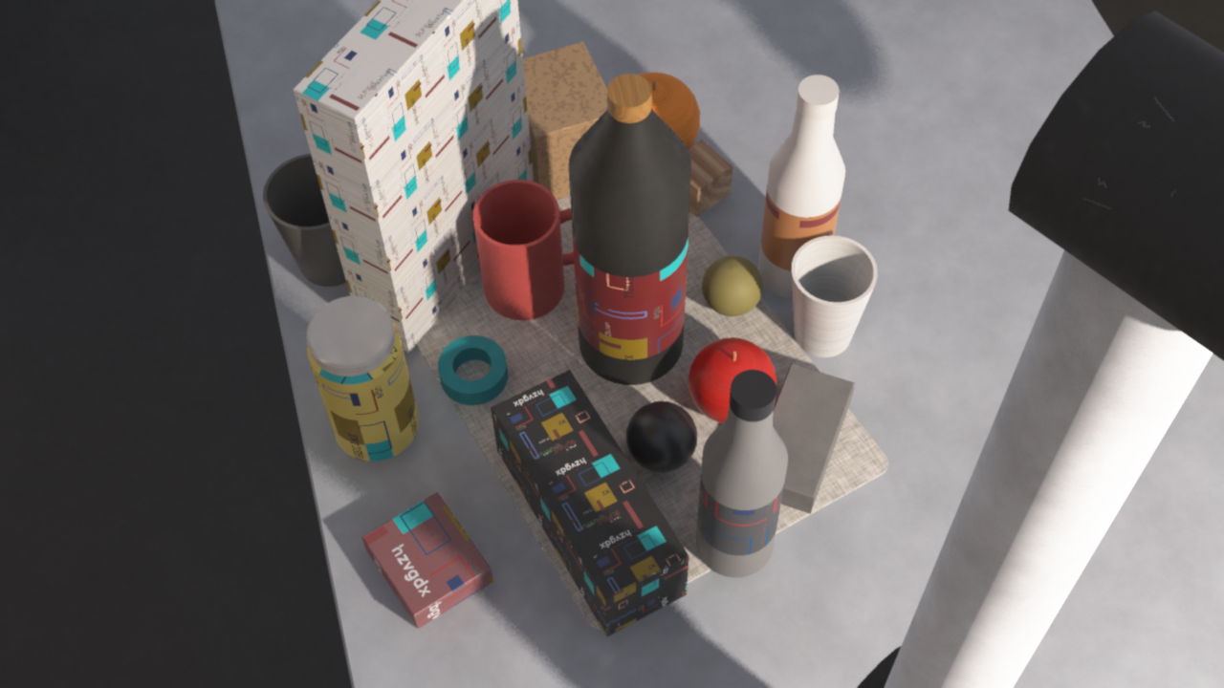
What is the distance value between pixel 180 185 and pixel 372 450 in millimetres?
1091

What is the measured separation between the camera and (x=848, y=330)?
1.257 m

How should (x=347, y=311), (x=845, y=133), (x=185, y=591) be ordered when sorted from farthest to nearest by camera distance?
(x=185, y=591) → (x=845, y=133) → (x=347, y=311)

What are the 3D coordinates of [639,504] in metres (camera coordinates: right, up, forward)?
(0.020, -0.118, 1.138)

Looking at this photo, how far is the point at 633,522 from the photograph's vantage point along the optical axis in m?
1.131

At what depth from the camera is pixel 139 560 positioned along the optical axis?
6.144 feet

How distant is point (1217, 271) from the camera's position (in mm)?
460

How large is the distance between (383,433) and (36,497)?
901mm

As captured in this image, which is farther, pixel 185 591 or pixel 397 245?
pixel 185 591

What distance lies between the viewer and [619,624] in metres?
1.151

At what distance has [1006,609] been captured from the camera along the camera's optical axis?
2.295 ft

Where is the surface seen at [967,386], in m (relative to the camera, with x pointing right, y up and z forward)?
(0.293, -0.035, 1.276)

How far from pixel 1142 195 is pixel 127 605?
1.598 m

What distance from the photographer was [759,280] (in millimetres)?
1286

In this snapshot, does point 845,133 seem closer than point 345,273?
No

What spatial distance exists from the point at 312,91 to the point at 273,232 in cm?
33.4

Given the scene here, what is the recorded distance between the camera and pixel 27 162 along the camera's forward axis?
7.250 feet
